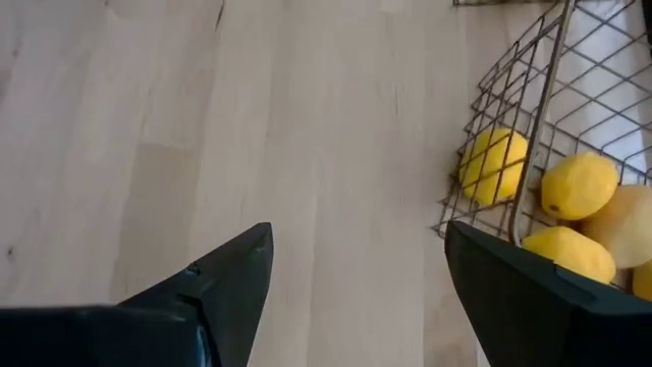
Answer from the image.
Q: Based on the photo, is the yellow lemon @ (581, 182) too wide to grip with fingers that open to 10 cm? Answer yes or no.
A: no
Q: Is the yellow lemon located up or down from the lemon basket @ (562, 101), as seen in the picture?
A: down
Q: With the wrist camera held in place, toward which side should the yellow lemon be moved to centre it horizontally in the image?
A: left
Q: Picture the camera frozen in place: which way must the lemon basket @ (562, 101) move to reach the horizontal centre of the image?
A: left
